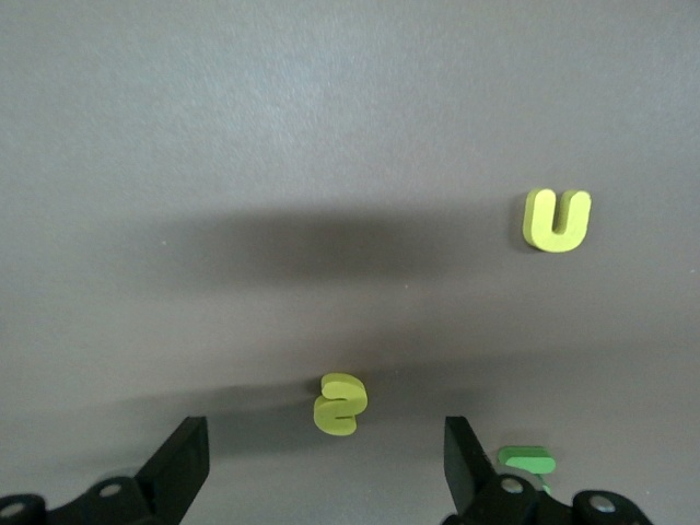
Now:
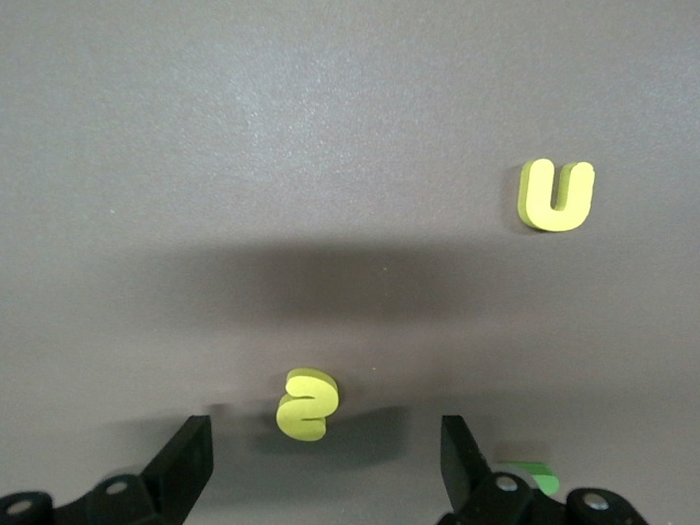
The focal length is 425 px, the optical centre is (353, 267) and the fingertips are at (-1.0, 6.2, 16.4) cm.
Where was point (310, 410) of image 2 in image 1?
[343, 409]
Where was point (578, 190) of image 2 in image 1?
[576, 217]
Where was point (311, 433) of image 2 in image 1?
[343, 429]
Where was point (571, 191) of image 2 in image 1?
[570, 218]
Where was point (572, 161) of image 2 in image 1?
[571, 188]
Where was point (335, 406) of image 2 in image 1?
[364, 406]
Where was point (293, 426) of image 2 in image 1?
[328, 423]
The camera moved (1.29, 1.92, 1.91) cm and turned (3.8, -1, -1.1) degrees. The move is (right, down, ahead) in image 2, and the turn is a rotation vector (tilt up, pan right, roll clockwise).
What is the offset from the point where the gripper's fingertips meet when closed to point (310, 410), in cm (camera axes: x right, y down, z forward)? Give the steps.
Same point in image 1: (343, 409)
Lens distortion: small
Without the rotation = (343, 409) rotated by (-3.8, 1, 1.1) degrees = (347, 441)
Parallax in x = 347 − 310 = 37 px
Pixels from centre = 347 − 353 = -6 px
Depth = (focal length × move right − pixels from centre × move ahead) / parallax = (425 × 1.29 − (-6) × 1.91) / 37 = (548.25 − (-11.46)) / 37 = 559.71 / 37 = 15.1 cm
Right of the camera = (x − centre x) × depth / focal length = (310 − 353) × 15.1 / 425 = -1.5 cm
Down from the camera = (y − centre y) × depth / focal length = (410 − 267) × 15.1 / 425 = 5.1 cm
From the fingertips = (right, down, depth) − fingertips = (-1.5, 5.1, 15.1) − (-1.0, 6.2, 16.4) = (-0.5, -1.1, -1.3) cm
Between the fingers? maybe
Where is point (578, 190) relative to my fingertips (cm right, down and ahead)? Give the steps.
Same point in image 1: (576, 217)
Lens distortion: small
Without the rotation = (576, 217) rotated by (-3.8, 1, 1.1) degrees = (585, 249)
Parallax in y = 249 − 190 = 59 px
Pixels from centre = 249 − 267 = -18 px
Depth = (focal length × move down − pixels from centre × move ahead) / parallax = (425 × 1.92 − (-18) × 1.91) / 59 = (816 − (-34.38)) / 59 = 850.38 / 59 = 14.4 cm
Right of the camera = (x − centre x) × depth / focal length = (578 − 353) × 14.4 / 425 = 7.6 cm
Down from the camera = (y − centre y) × depth / focal length = (190 − 267) × 14.4 / 425 = -2.6 cm
From the fingertips = (right, down, depth) − fingertips = (7.6, -2.6, 14.4) − (-1.0, 6.2, 16.4) = (8.6, -8.8, -2.0) cm
Between the fingers? no
